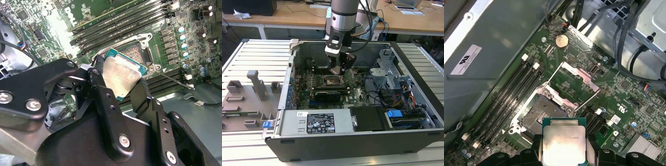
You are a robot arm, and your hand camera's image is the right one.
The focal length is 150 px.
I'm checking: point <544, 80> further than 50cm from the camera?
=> nope
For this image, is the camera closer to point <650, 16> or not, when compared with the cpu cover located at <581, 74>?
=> yep
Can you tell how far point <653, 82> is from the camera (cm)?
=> about 22.7cm
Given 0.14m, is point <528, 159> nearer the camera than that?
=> yep
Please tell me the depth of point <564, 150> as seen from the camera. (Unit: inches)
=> about 5.9in
